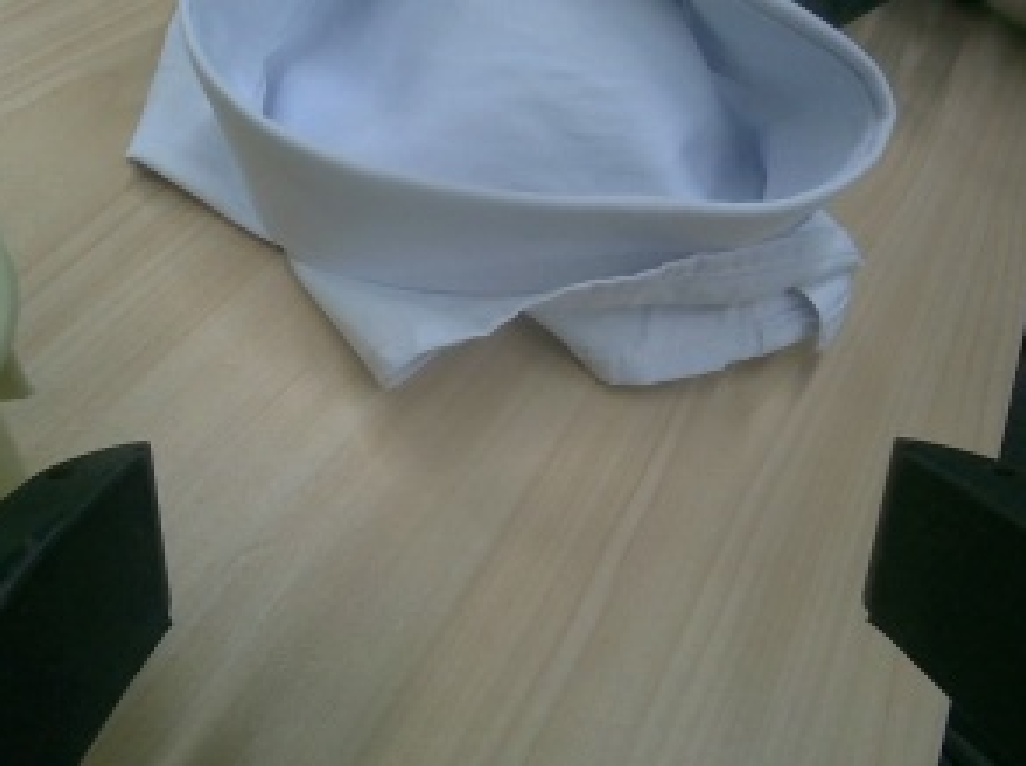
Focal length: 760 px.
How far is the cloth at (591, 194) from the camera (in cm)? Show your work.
Real size ≈ 14.3 cm
Opposite edges: (194, 194), (835, 194)
Size in the image = 835 − 194 = 641 px
Distance from the camera = focal length × real size ÷ size in the image = 760 × 14.3 ÷ 641 = 17.0 cm
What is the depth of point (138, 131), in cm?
18.5
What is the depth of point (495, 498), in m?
0.17
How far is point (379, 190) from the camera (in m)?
0.15
